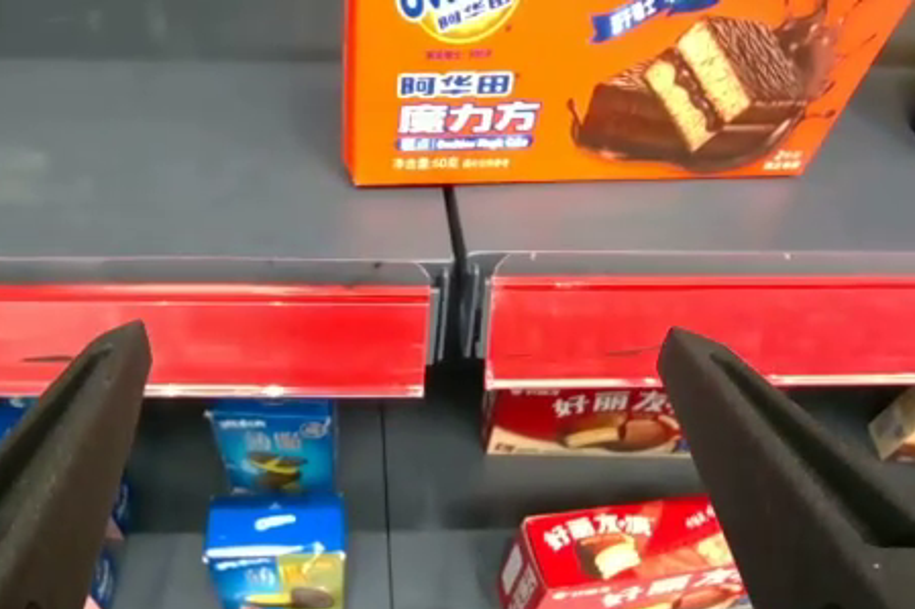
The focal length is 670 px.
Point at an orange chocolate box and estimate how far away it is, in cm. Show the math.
Pixel: (608, 82)
Opposite edges: (343, 93), (852, 93)
Apparent size = 852 − 343 = 509 px
Physical size ≈ 17.5 cm
Depth = focal length × physical size / apparent size = 670 × 17.5 / 509 = 23.0 cm
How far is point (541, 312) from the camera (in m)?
0.229
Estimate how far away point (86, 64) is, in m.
0.305
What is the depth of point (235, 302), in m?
0.221
